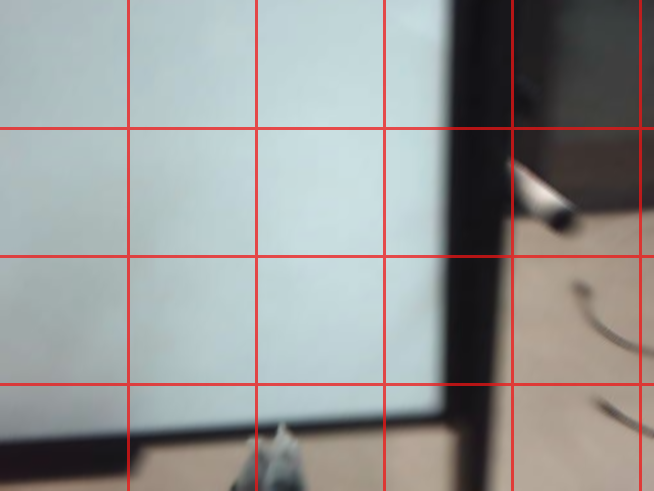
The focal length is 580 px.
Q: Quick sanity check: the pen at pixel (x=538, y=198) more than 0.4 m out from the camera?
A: No
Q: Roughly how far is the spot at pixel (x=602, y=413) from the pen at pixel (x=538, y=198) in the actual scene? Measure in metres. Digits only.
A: 1.155
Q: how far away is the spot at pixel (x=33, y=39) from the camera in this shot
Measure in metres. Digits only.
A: 0.291
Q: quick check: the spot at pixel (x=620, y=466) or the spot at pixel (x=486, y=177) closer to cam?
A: spot at pixel (x=486, y=177)
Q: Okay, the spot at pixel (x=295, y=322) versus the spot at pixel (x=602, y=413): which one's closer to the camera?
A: spot at pixel (x=295, y=322)
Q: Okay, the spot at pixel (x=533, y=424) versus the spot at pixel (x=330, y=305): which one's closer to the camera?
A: spot at pixel (x=330, y=305)
